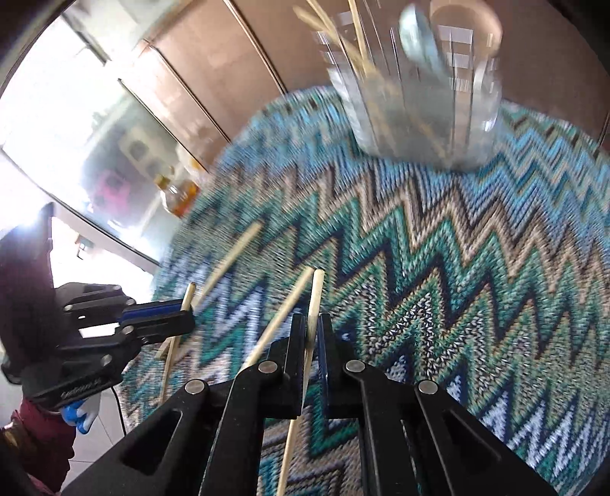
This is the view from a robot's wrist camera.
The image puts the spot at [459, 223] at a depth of fifteen centimetres.
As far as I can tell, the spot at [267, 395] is seven centimetres from the camera.
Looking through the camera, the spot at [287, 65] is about twenty-nine centimetres away.
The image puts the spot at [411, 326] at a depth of fourteen centimetres.
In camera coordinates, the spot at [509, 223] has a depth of thirteen centimetres.
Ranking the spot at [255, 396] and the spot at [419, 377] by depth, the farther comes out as the spot at [419, 377].
